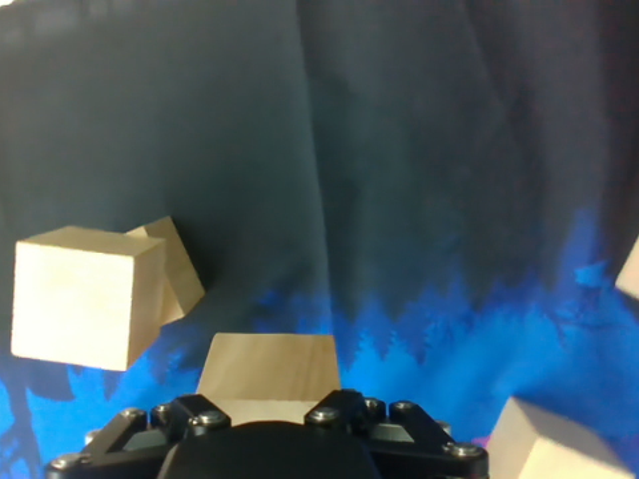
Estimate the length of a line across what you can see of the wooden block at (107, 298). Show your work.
Actual span ≈ 7.5 cm
Edge pixels: (15, 292), (160, 303)
Span in the image = sqrt((160 - 15)^2 + (303 - 292)^2) = 145 px
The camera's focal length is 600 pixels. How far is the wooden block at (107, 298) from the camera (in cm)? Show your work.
Distance = focal length * actual span / span in the image = 600 * 7.5 / 145 = 31.0 cm
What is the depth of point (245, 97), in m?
0.39
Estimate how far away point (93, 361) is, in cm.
30.1
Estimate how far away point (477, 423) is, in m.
0.41
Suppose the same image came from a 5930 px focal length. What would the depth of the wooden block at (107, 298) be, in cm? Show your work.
Distance = focal length * actual span / span in the image = 5930 * 7.5 / 145 = 306.7 cm
